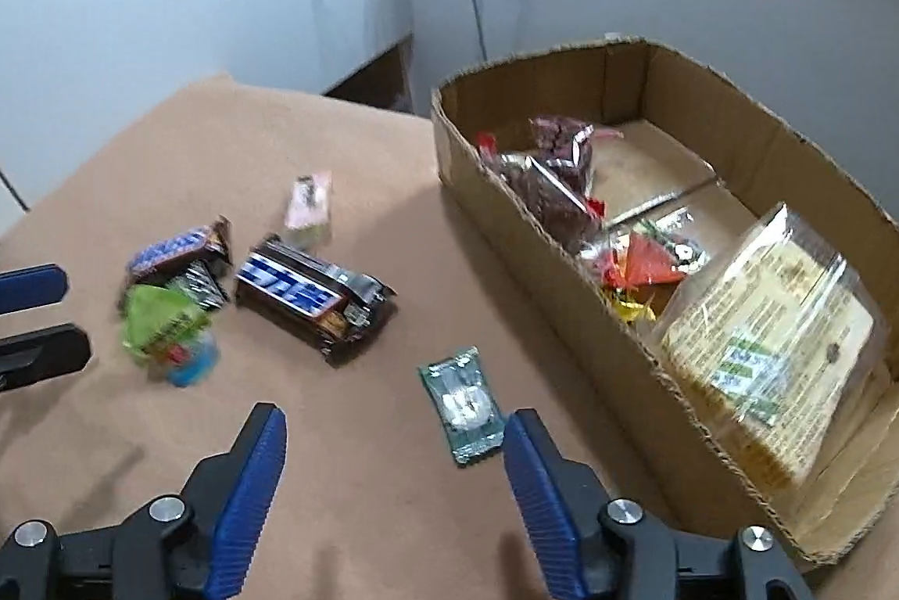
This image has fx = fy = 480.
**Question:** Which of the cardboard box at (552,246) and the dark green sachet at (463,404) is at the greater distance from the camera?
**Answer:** The dark green sachet

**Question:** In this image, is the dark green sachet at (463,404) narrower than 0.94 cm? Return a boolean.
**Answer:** False

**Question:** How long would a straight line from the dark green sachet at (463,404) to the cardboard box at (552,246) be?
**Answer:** 7.3 cm

